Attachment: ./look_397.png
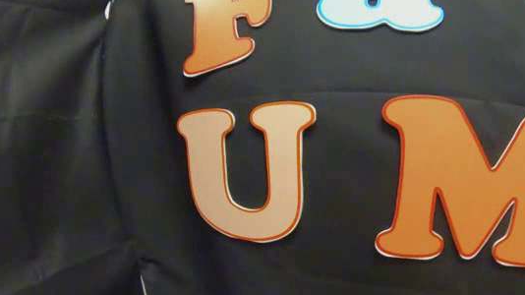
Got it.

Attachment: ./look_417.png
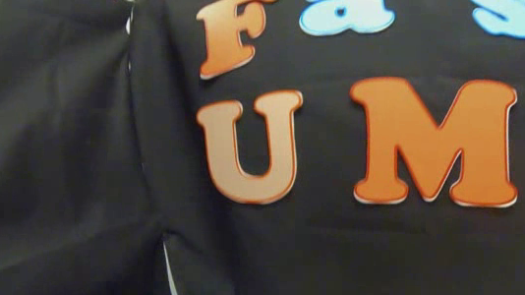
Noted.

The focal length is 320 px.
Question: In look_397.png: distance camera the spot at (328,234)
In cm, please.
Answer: 54.2

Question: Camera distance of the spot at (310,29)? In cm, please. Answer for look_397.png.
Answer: 58.3

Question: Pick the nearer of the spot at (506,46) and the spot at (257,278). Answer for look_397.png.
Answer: spot at (506,46)

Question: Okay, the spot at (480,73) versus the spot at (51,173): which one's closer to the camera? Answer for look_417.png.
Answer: spot at (480,73)

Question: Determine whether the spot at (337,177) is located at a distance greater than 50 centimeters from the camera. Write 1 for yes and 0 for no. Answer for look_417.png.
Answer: 1

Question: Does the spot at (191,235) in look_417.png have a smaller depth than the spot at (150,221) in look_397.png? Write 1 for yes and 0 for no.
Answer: 0

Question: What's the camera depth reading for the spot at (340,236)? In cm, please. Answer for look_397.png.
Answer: 53.0

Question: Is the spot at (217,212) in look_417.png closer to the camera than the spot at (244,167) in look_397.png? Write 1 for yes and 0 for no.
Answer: 0

